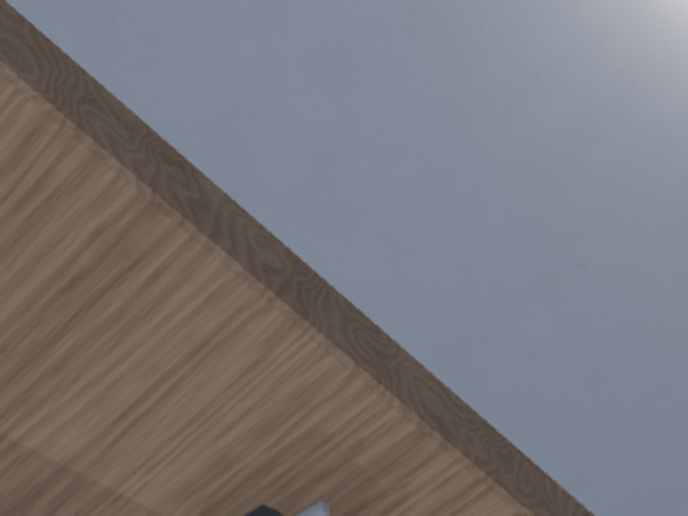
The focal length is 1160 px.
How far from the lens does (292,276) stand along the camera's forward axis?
12.01 inches

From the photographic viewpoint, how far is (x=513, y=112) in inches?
43.29

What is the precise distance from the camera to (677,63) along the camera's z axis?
106.5 centimetres

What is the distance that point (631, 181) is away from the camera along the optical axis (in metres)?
1.122

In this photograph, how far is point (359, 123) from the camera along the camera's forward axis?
1.117 meters

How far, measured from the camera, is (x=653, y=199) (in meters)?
1.129
